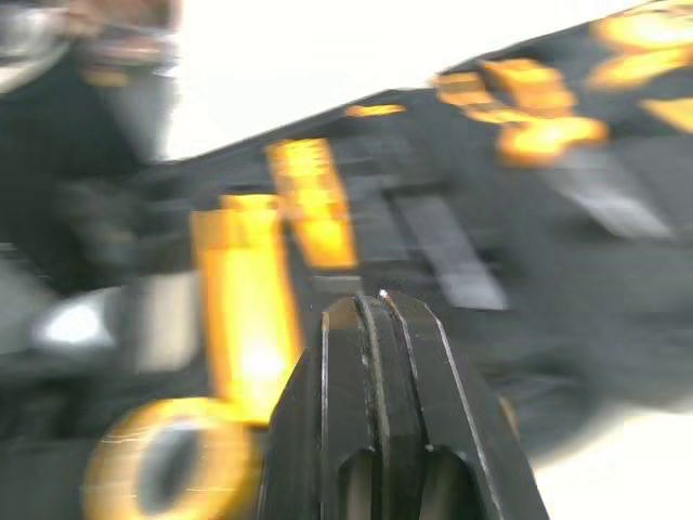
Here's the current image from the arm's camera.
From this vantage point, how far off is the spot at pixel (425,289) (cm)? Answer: Looks like 17.4 centimetres.
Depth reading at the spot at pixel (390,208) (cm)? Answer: Its depth is about 20.9 centimetres.
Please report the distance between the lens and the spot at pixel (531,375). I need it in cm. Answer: About 14.5 centimetres from the camera.
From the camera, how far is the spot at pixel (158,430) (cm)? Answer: I'd estimate 13.7 centimetres.
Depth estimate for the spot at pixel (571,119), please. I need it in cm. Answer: I'd say 21.7 centimetres.
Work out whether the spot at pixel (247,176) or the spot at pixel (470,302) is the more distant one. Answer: The spot at pixel (247,176) sits farther back.
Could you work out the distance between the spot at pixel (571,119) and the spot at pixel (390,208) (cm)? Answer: I get 10.5 centimetres.
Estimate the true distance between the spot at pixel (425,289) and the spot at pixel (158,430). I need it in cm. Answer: Straight line: 10.8 centimetres.
